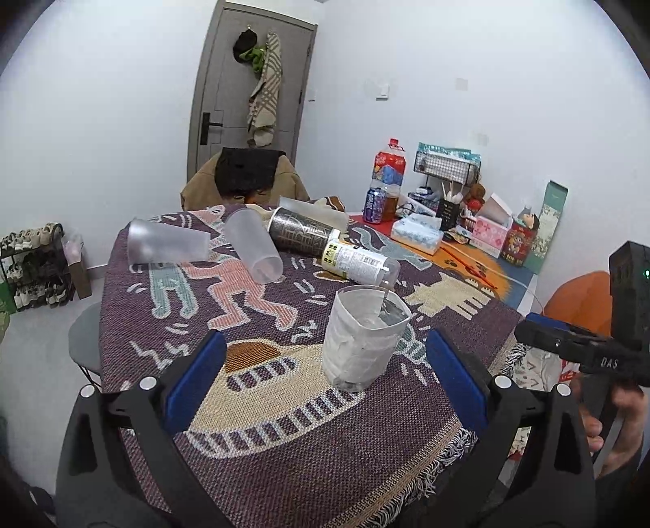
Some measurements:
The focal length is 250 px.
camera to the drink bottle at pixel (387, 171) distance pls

Roughly 79.6 cm from the viewpoint.

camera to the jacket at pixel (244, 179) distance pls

Roughly 105.9 cm from the viewpoint.

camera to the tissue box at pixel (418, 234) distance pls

Roughly 65.6 cm from the viewpoint.

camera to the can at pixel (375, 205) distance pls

Roughly 79.0 cm from the viewpoint.

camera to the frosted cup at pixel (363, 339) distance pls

Roughly 19.6 cm from the viewpoint.

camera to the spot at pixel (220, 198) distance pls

Roughly 107.3 cm from the viewpoint.

